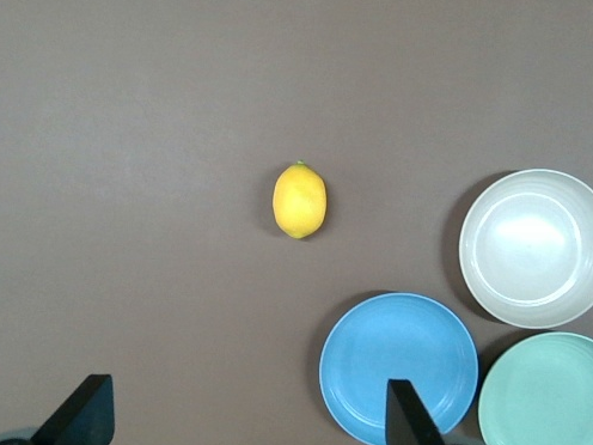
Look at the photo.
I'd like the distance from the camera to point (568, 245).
Measured from the camera, point (568, 245) is 60.2 centimetres away.

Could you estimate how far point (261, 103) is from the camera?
Along the camera's viewing axis, point (261, 103) is 58.8 centimetres out.

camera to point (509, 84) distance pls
The distance from the camera to point (509, 84) comes out to 60.2 centimetres.

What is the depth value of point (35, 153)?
Measured from the camera, point (35, 153) is 57.5 centimetres away.

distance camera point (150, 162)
From the lens, point (150, 162) is about 58.2 centimetres away.

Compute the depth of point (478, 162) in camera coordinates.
Measured from the camera, point (478, 162) is 60.2 centimetres away.

